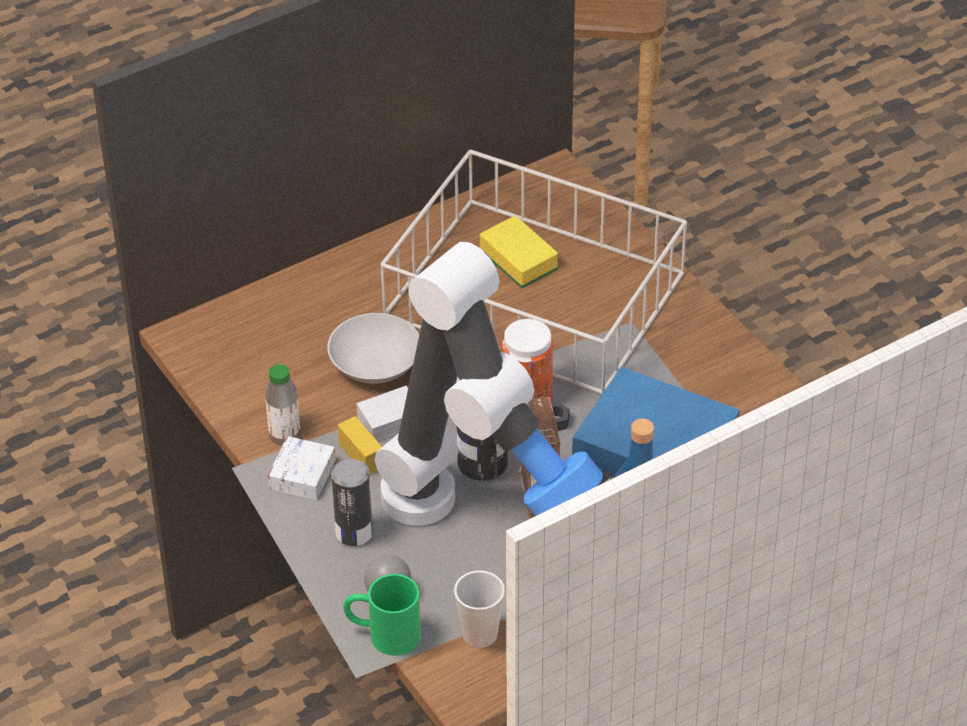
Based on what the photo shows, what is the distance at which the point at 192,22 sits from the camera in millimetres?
5879

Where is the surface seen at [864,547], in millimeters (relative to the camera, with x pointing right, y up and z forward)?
(502, -243, 3535)

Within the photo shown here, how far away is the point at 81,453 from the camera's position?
16.331 feet

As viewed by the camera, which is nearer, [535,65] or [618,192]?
[535,65]

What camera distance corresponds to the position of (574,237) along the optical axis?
4270 millimetres

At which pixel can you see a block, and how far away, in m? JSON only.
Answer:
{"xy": [358, 442], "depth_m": 3.908}

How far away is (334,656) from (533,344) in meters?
0.954

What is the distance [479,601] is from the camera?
3700 mm

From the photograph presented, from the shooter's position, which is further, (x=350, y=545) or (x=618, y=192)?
(x=618, y=192)

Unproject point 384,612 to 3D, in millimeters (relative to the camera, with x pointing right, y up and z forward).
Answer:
(-133, -337, 3622)

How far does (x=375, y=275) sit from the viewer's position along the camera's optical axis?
421.9 centimetres

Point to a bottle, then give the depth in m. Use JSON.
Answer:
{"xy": [281, 405], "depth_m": 3.903}

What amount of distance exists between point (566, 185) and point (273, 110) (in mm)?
495

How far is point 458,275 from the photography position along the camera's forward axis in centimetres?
347.5

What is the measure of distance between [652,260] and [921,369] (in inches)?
37.21

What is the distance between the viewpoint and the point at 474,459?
3.875 meters

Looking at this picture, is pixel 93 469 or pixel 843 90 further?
pixel 843 90

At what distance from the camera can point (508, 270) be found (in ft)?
13.787

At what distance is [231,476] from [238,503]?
7.4 centimetres
